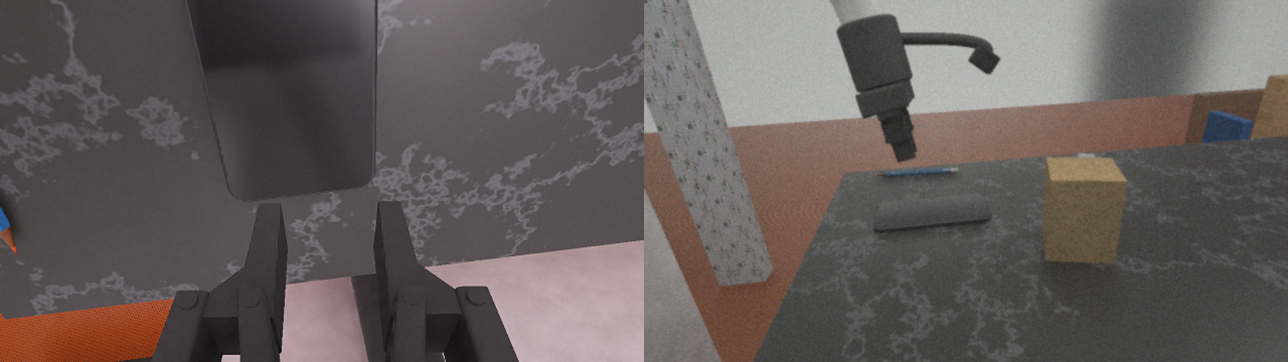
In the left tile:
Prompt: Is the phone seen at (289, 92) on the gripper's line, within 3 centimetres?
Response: yes

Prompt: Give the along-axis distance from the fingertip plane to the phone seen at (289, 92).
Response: 8.1 centimetres

